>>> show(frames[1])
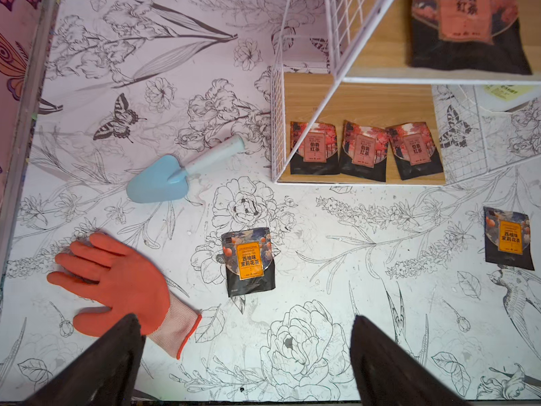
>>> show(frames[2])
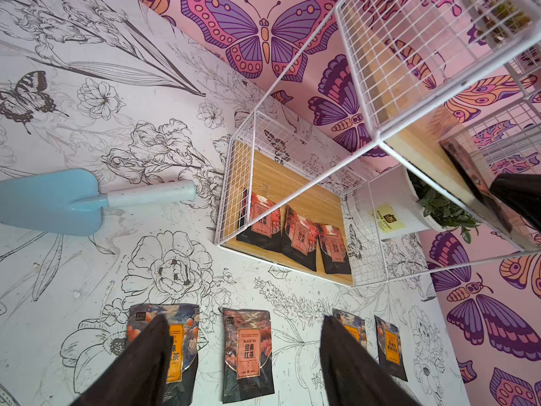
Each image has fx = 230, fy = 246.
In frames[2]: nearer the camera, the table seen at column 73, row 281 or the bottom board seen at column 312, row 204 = the table
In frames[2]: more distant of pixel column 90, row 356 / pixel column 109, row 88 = pixel column 109, row 88
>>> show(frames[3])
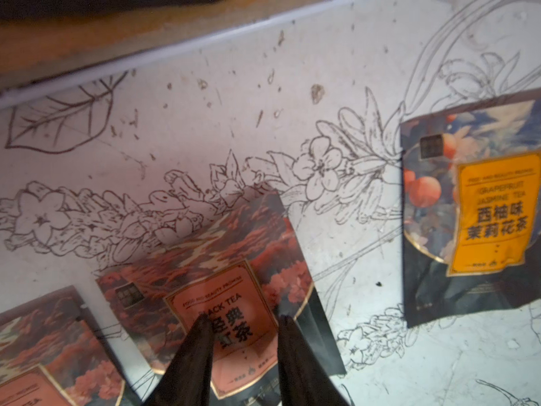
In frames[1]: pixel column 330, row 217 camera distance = 391 mm
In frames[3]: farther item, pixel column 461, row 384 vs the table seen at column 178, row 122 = pixel column 461, row 384
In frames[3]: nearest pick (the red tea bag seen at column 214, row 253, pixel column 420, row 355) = the red tea bag seen at column 214, row 253
